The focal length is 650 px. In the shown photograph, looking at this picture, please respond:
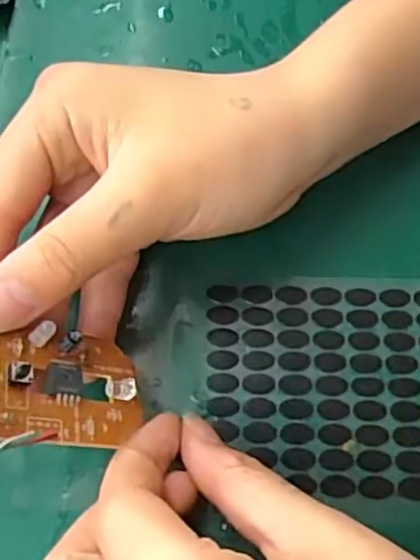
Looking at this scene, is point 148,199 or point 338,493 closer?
point 148,199

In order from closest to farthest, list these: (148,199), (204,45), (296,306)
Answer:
1. (148,199)
2. (296,306)
3. (204,45)

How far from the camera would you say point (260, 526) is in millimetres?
177

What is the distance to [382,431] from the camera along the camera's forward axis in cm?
21.9

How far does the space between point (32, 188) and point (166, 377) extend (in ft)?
0.264

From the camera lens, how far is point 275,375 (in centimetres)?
22.7

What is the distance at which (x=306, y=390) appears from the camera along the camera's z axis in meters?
0.224

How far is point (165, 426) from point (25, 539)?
60mm

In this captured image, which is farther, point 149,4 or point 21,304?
point 149,4

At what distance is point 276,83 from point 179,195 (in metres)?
0.052

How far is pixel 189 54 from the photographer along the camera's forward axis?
0.275 metres

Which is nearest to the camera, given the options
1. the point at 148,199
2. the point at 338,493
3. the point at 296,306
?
the point at 148,199

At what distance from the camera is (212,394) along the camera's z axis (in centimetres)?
22.4

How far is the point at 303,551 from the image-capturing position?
0.166 metres

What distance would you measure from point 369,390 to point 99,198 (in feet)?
0.369

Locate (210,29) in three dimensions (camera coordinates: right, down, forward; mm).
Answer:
(0, -110, 279)

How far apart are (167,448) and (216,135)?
94 mm

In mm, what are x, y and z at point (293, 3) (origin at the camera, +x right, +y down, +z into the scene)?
(37, -124, 285)

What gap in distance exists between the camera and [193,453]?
0.201m

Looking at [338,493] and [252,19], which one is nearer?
[338,493]

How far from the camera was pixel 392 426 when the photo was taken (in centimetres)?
22.0

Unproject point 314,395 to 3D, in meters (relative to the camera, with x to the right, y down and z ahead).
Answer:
(0.035, 0.039, 0.224)

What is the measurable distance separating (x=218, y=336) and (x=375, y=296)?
0.058 m
